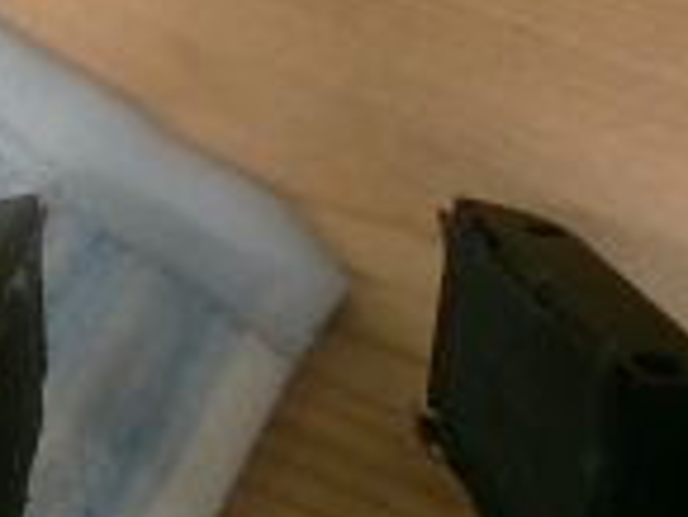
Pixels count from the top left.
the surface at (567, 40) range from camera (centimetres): 13.1
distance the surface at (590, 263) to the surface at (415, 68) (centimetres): 4.8
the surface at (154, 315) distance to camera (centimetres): 12.2
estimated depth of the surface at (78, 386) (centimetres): 12.0
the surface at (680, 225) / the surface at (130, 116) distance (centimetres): 6.6
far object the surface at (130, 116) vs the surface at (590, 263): surface at (130, 116)
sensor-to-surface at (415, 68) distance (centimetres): 12.9
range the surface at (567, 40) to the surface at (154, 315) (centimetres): 6.0
